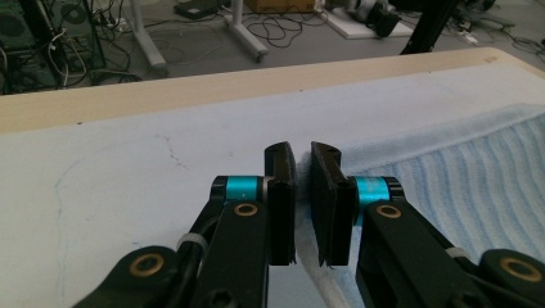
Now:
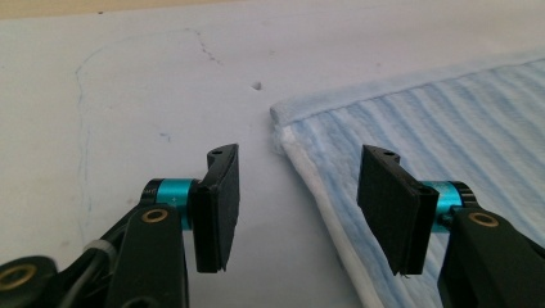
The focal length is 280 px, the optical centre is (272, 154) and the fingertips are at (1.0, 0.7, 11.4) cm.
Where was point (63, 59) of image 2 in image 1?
[44, 173]
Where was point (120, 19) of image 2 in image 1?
[97, 129]
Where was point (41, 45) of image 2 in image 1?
[24, 160]
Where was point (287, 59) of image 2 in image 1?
[244, 160]
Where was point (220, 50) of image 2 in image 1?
[186, 155]
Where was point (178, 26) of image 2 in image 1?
[149, 133]
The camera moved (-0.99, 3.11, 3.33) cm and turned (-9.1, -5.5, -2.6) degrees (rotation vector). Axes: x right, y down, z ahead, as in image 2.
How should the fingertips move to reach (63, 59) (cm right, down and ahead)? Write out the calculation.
Match in image 1: (44, 173)
Lens distortion: small
Corrected for the turn = (44, 173) rotated by (9.1, 5.5, 2.6) degrees = (85, 119)
Disparity in y = 119 - 59 = 60 px
Pixels from centre = 119 - 154 = -35 px
Depth = (focal length * move down - pixels from centre * move ahead) / disparity = (280 * 3.11 - (-35) * 3.33) / 60 = (870.8 - (-116.55)) / 60 = 987.35 / 60 = 16.5 cm
Right of the camera: about -12.5 cm
Down from the camera: about -5.6 cm
Offset = (right, down, depth) - fingertips = (-12.5, -5.6, 16.5) - (1.0, 0.7, 11.4) = (-13.5, -6.3, 5.1) cm
Between the fingers? no
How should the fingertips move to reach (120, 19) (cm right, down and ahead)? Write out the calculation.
Match in image 1: (97, 129)
Lens distortion: small
Corrected for the turn = (97, 129) rotated by (9.1, 5.5, 2.6) degrees = (130, 78)
Disparity in y = 78 - 19 = 59 px
Pixels from centre = 78 - 154 = -76 px
Depth = (focal length * move down - pixels from centre * move ahead) / disparity = (280 * 3.11 - (-76) * 3.33) / 59 = (870.8 - (-253.08)) / 59 = 1123.88 / 59 = 19.0 cm
Right of the camera: about -10.5 cm
Down from the camera: about -9.2 cm
Offset = (right, down, depth) - fingertips = (-10.5, -9.2, 19.0) - (1.0, 0.7, 11.4) = (-11.5, -9.9, 7.6) cm
Between the fingers? no
